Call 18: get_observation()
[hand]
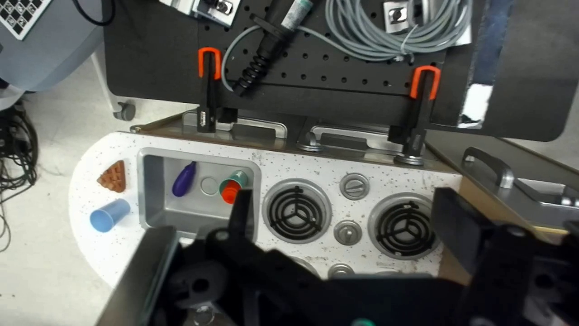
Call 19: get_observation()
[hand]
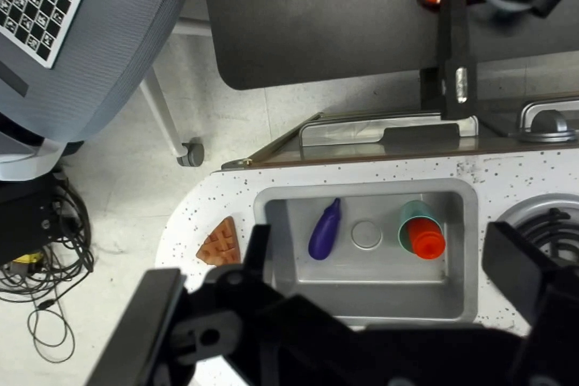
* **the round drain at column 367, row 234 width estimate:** 3.8 centimetres
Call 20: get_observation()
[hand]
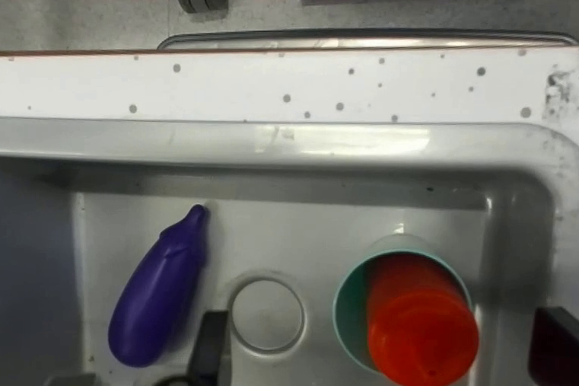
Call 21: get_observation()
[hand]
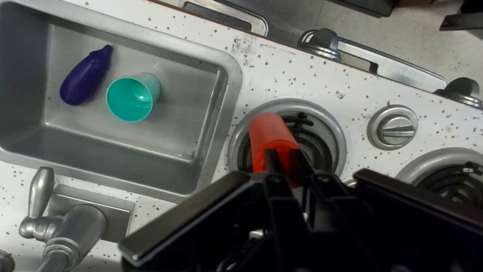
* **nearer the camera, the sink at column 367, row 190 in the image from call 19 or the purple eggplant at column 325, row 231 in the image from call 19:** the sink
